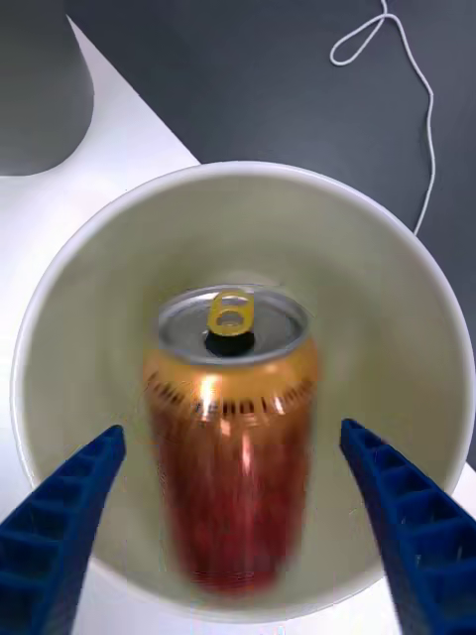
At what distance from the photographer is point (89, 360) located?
238mm

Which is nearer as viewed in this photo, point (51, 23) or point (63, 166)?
point (51, 23)

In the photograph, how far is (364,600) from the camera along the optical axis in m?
0.438

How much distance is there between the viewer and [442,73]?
3.619 feet

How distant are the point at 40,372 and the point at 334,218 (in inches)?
6.32

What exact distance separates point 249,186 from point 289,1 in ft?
4.080

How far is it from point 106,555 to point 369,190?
1.138 m

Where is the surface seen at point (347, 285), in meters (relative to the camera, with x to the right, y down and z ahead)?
(0.071, -0.022, 0.243)

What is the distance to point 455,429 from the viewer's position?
17.5 cm

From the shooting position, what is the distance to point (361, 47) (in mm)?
1103

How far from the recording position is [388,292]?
0.209 m

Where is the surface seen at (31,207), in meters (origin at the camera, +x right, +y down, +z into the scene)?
(-0.212, -0.118, 0.405)

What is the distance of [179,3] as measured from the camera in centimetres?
105.2

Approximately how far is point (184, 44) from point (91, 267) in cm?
112.7

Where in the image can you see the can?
[233, 437]

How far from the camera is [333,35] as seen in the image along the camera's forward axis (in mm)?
1097

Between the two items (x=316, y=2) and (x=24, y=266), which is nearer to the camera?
(x=24, y=266)

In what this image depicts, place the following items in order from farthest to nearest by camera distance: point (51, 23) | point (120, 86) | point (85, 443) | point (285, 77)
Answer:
point (285, 77), point (120, 86), point (51, 23), point (85, 443)
